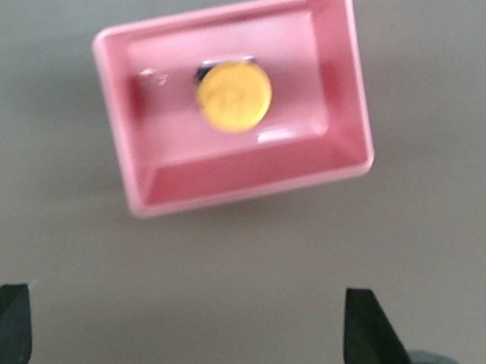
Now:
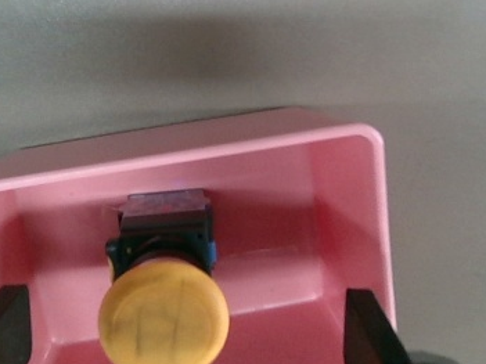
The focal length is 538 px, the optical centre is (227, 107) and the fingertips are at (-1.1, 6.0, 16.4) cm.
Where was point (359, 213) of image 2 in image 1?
[341, 54]
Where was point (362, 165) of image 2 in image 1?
[340, 16]
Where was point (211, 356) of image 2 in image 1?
[261, 113]
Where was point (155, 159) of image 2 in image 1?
[221, 8]
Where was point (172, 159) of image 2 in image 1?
[231, 8]
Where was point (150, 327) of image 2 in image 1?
[228, 94]
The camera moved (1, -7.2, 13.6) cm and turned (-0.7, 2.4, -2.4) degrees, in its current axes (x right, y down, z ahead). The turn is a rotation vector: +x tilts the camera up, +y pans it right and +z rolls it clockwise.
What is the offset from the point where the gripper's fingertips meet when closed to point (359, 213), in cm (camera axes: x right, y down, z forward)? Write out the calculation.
Match in image 1: (341, 54)
Lens distortion: small
Without the rotation = (341, 54) rotated by (0.7, -2.4, 2.4) degrees = (320, 52)
Disparity in y = 52 - 213 = -161 px
Pixels from centre = 52 - 107 = -55 px
Depth = (focal length · move down - pixels from centre · move ahead) / disparity = (538 · (-7.2) - (-55) · 13.6) / (-161) = (-3873.6 - (-748)) / (-161) = -3125.6 / (-161) = 19.4 cm
Right of the camera = (x - centre x) · depth / focal length = (359 - 227) · 19.4 / 538 = 4.8 cm
Down from the camera = (y - centre y) · depth / focal length = (213 - 107) · 19.4 / 538 = 3.8 cm
Offset = (right, down, depth) - fingertips = (4.8, 3.8, 19.4) - (-1.1, 6.0, 16.4) = (5.9, -2.2, 3.0) cm
Between the fingers? no
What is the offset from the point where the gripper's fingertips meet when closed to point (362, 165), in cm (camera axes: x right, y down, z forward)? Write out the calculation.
Match in image 1: (340, 16)
Lens distortion: small
Without the rotation = (340, 16) rotated by (0.7, -2.4, 2.4) degrees = (321, 14)
Disparity in y = 14 - 165 = -151 px
Pixels from centre = 14 - 107 = -93 px
Depth = (focal length · move down - pixels from centre · move ahead) / disparity = (538 · (-7.2) - (-93) · 13.6) / (-151) = (-3873.6 - (-1264.8)) / (-151) = -2608.8 / (-151) = 17.3 cm
Right of the camera = (x - centre x) · depth / focal length = (362 - 227) · 17.3 / 538 = 4.3 cm
Down from the camera = (y - centre y) · depth / focal length = (165 - 107) · 17.3 / 538 = 1.9 cm
Offset = (right, down, depth) - fingertips = (4.3, 1.9, 17.3) - (-1.1, 6.0, 16.4) = (5.4, -4.1, 0.9) cm
Between the fingers? no
